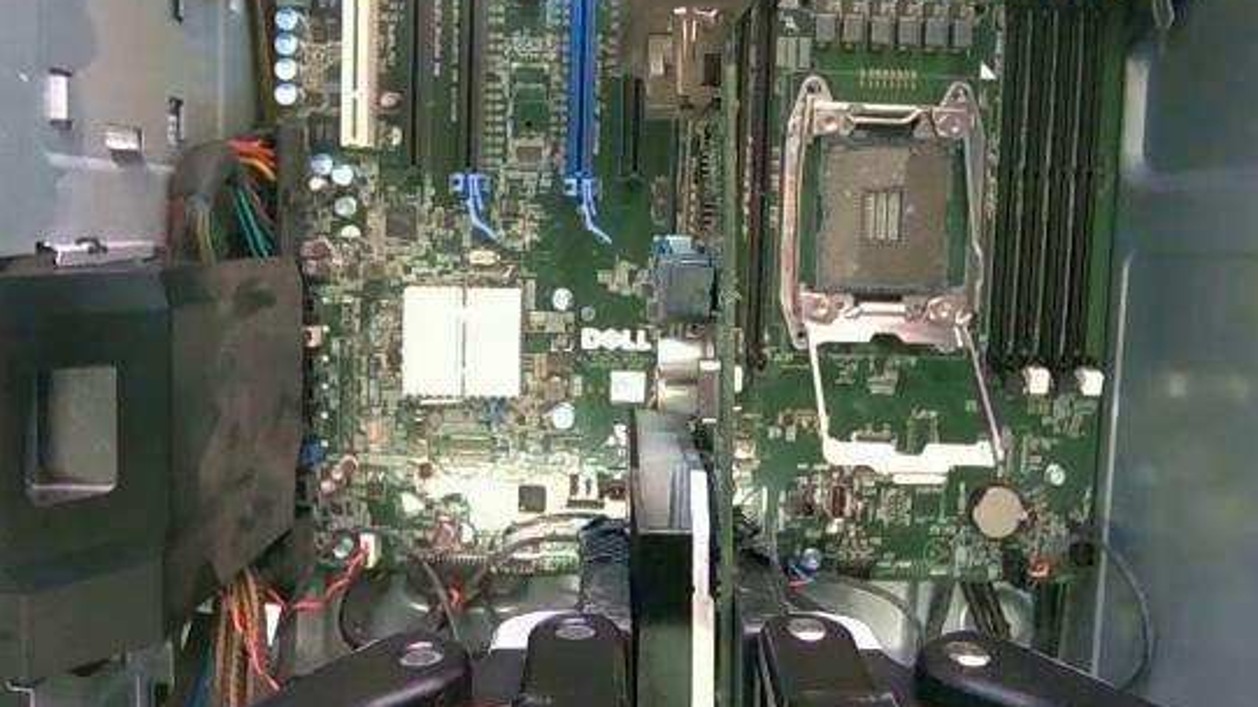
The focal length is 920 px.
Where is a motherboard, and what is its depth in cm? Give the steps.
Location: (519, 261)
Edges: (291, 152), (1111, 188)
Apparent span = √((1111 − 291)² + (188 − 152)²) = 821 px
Physical span ≈ 31.0 cm
Distance = focal length × physical span ÷ apparent span = 920 × 31.0 ÷ 821 = 34.7 cm
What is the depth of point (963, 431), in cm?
35.6
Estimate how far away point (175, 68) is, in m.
0.283
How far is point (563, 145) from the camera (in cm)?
34.5
